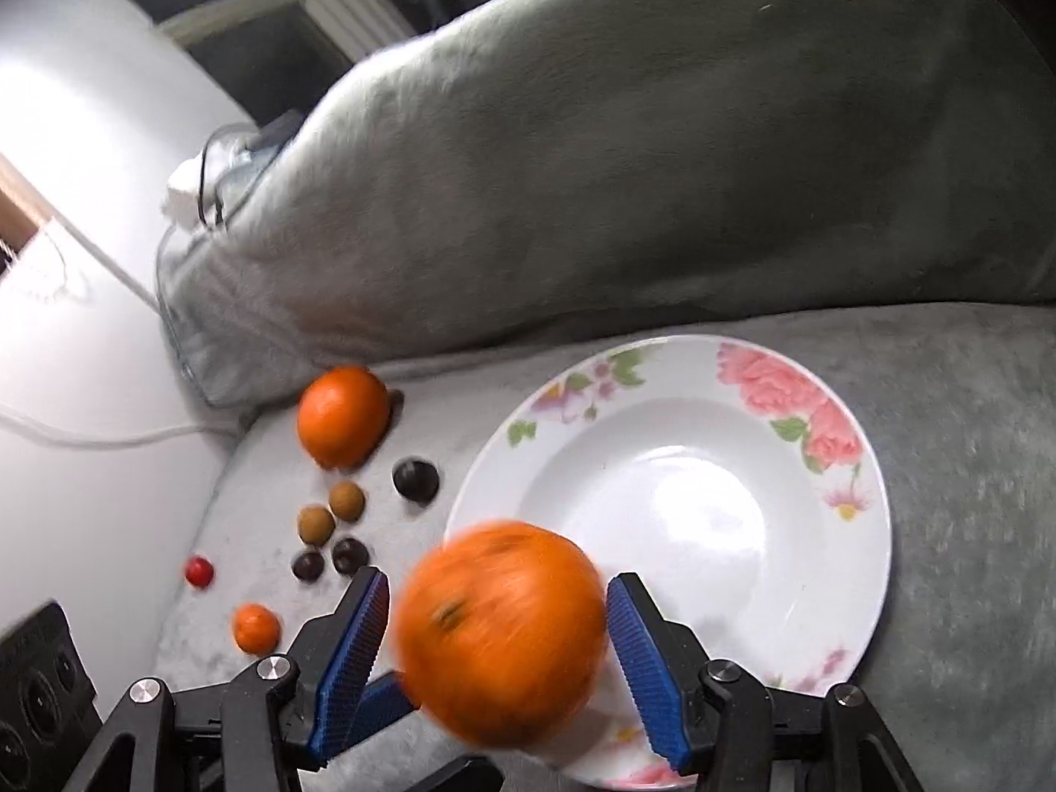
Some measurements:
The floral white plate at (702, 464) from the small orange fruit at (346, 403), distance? About 23.0 cm apart.
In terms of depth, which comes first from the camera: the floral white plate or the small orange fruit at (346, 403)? The floral white plate.
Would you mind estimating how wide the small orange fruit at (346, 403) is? 7.4 cm
